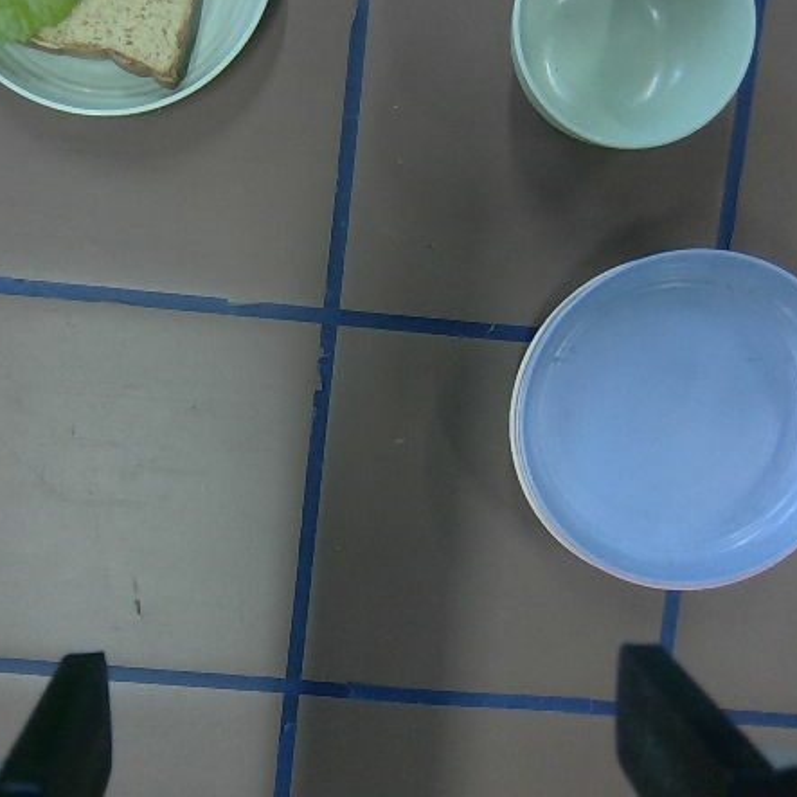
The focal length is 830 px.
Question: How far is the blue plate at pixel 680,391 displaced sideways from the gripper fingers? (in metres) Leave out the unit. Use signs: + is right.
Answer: +0.227

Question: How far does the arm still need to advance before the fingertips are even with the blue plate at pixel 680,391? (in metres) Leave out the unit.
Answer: 0.364

